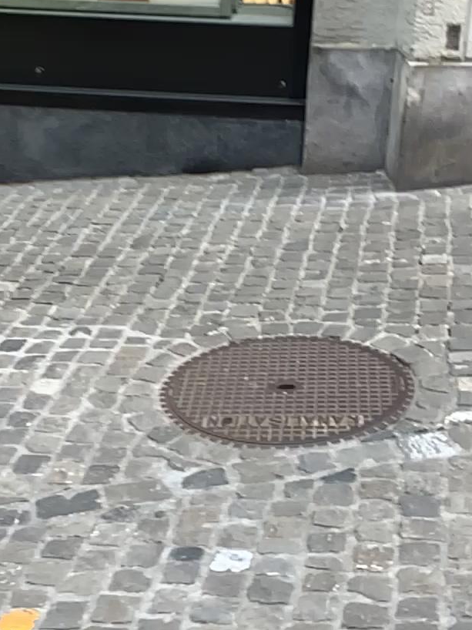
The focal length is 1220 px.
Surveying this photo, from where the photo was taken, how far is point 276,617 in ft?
8.17

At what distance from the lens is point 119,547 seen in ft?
9.10

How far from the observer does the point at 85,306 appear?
418cm

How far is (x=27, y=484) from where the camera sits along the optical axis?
3.08 meters

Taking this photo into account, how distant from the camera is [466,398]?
3379mm

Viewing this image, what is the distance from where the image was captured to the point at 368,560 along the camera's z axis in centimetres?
267

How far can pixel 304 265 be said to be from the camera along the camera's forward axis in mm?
4395

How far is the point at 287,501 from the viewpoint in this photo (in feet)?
9.62
